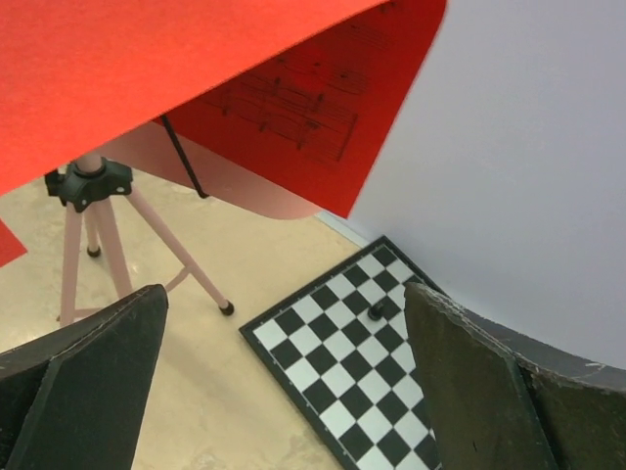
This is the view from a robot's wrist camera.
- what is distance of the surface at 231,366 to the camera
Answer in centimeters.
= 58.3
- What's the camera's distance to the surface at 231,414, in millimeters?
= 545
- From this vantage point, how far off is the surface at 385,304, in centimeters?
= 67.8
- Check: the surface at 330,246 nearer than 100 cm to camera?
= yes
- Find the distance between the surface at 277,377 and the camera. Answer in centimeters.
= 57.0
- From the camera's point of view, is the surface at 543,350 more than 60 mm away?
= yes
